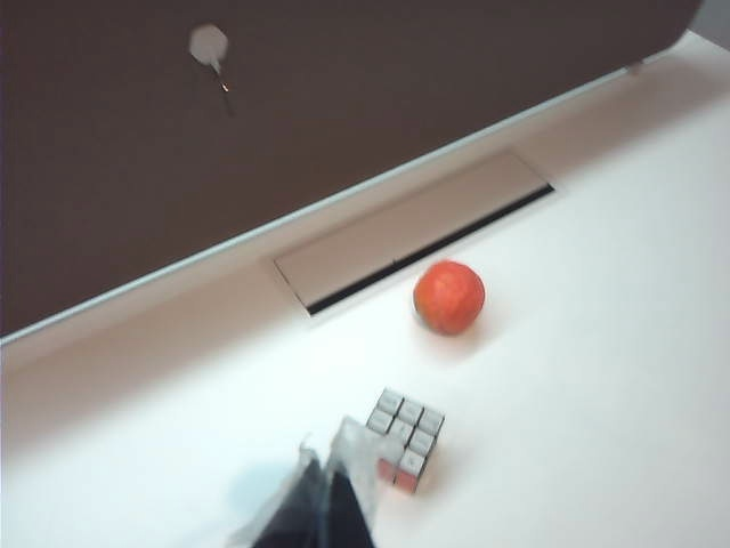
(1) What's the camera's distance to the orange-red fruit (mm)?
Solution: 500 millimetres, roughly.
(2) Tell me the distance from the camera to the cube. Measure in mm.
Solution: About 422 millimetres.
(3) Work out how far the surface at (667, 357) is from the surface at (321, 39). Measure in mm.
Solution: 464 millimetres
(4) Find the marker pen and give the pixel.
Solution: I can't answer that: there isn't a marker pen in the photo.
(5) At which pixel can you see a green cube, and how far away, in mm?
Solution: I'd need a view that shows the green cube, and this one doesn't.
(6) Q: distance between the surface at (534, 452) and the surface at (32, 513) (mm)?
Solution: I get 437 millimetres.
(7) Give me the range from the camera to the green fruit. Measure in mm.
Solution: I can't answer that: there isn't a green fruit in the photo.
